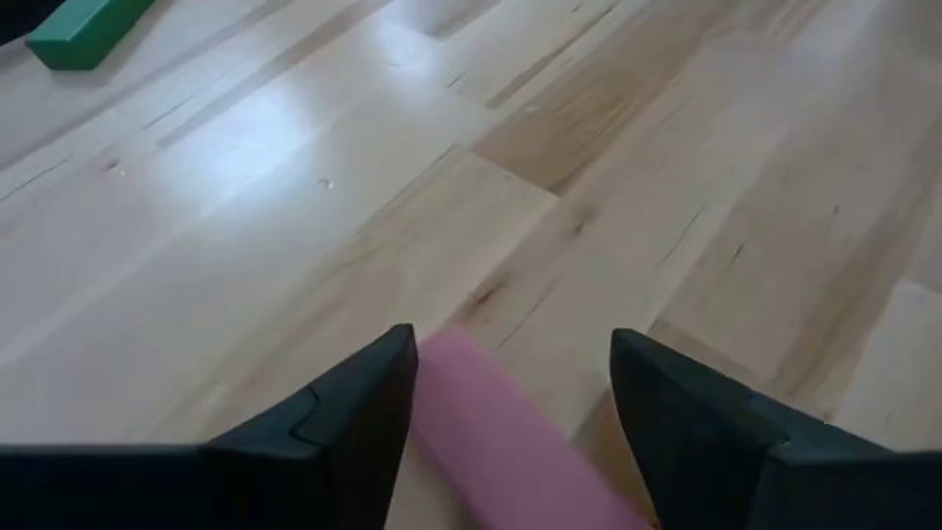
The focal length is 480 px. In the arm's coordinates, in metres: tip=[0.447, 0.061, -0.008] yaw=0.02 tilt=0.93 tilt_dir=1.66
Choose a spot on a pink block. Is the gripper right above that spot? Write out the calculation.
Pink block: at (508, 449)
Where the gripper would land: (518, 352)
Offset right in the image ≈ -0.003 m
Offset up in the image ≈ -0.022 m
Image right, in the arm's axes = (cos(yaw), sin(yaw)) = (cos(0.02), sin(0.02)) = (1.000, 0.020)
Image up, in the arm's axes = (-sin(yaw), cos(yaw)) = (-0.020, 1.000)
Move = offset right * image right + offset up * image up = -0.003 * (1.000, 0.020) + (-0.022) * (-0.020, 1.000) = (-0.003, -0.022) m
Goal = tip + move = (0.447, 0.061) + (-0.003, -0.022) = (0.444, 0.039) m
Length of the move = sqrt((-0.003)^2 + (-0.022)^2) = 0.022 m
Lined up (within 0.02 m)? 0.022 >= 0.02, so no
